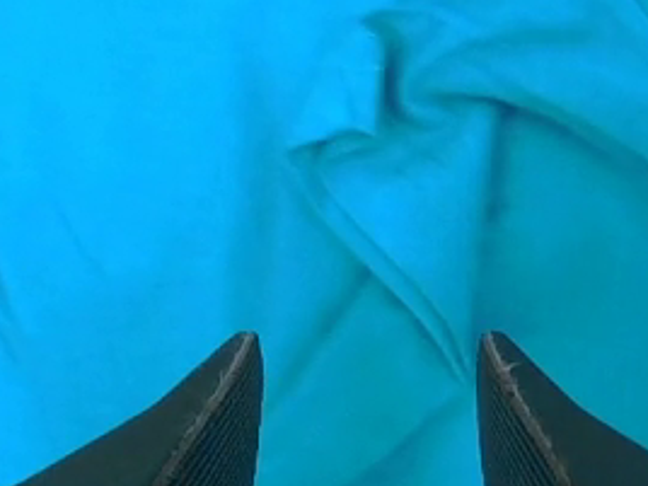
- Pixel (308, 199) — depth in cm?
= 23.5
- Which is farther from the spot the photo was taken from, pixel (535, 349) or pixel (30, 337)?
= pixel (30, 337)
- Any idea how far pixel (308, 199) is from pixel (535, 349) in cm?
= 6.6
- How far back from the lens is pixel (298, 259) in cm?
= 23.6
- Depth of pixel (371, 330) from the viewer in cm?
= 22.8
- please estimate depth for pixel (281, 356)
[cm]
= 23.9
